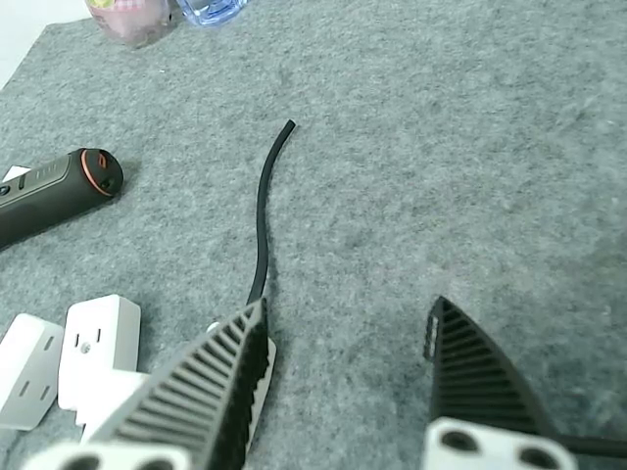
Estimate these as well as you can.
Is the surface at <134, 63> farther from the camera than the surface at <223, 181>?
yes
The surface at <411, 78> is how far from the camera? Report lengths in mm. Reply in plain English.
Somewhere near 263 mm.
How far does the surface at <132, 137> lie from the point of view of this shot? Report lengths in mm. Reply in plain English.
Looks like 324 mm.
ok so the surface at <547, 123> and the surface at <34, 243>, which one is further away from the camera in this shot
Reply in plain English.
The surface at <34, 243> is the more distant one.
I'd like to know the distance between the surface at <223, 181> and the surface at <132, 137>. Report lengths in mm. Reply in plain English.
Around 104 mm.
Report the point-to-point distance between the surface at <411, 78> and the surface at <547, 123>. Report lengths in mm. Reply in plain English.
I get 82 mm.
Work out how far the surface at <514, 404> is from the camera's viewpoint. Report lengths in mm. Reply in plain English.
About 82 mm.
